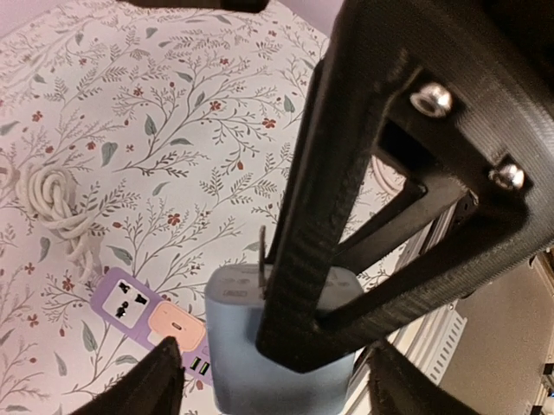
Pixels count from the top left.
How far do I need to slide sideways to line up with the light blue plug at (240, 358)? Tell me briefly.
Taken left-right from the claw, the light blue plug at (240, 358) is located 9 millimeters left.
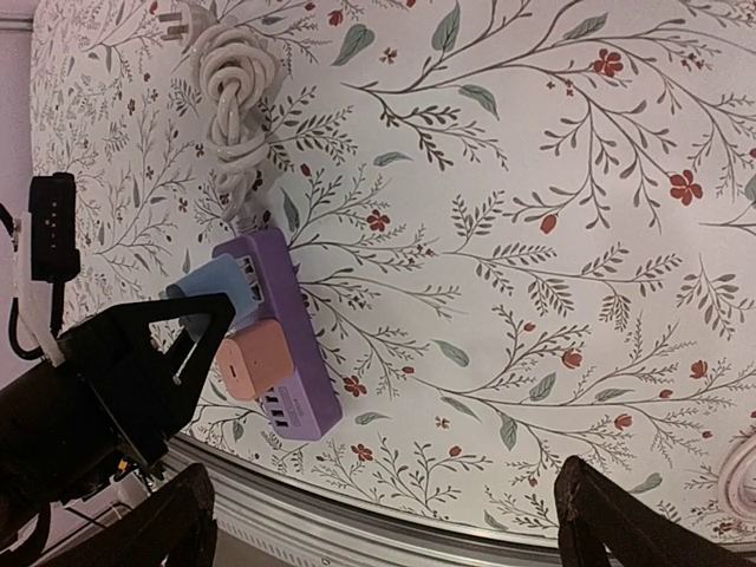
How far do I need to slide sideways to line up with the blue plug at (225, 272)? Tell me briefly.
Taken left-right from the claw, the blue plug at (225, 272) is located 95 millimeters left.
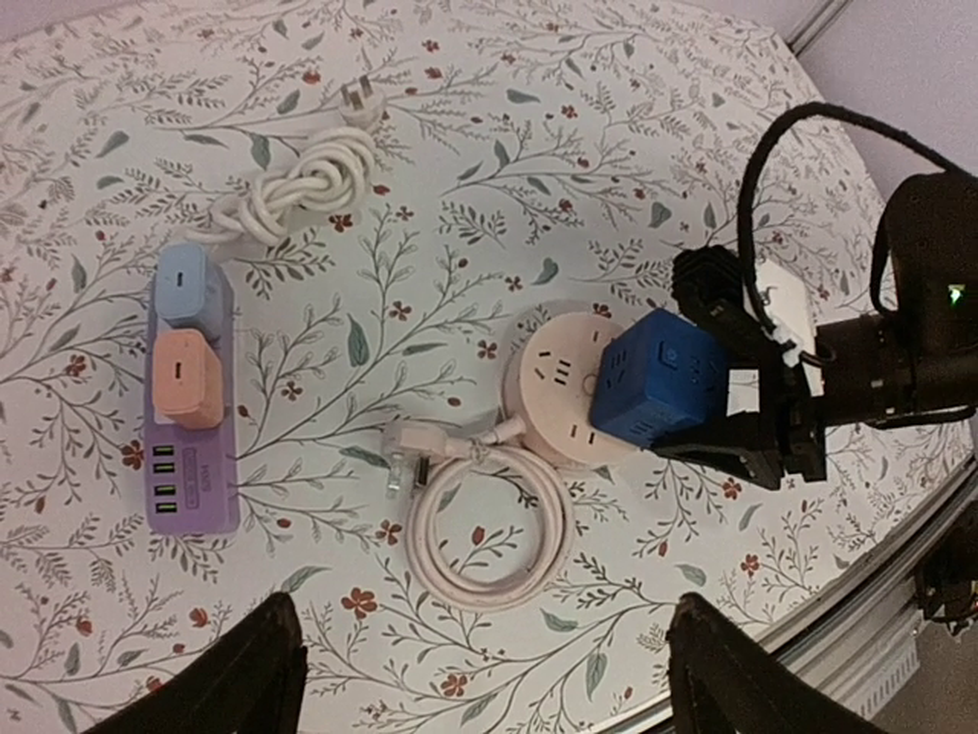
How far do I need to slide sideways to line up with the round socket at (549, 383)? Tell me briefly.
Taken left-right from the claw, the round socket at (549, 383) is located 39 millimeters right.
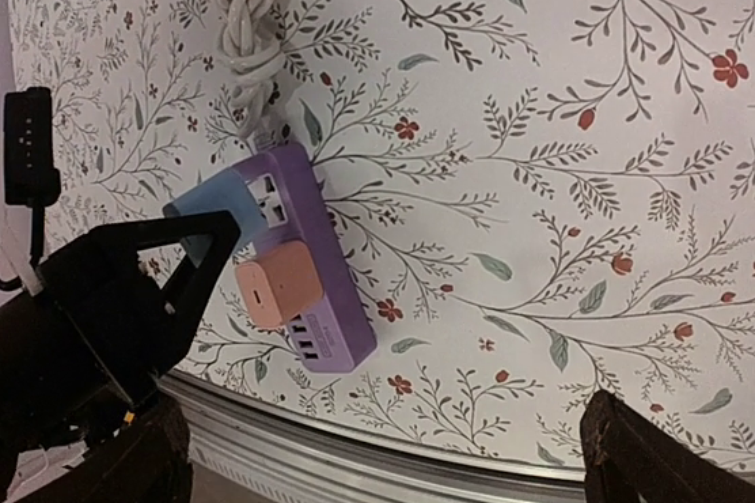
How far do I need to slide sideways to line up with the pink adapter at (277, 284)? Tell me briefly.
Taken left-right from the claw, the pink adapter at (277, 284) is located 59 millimeters left.
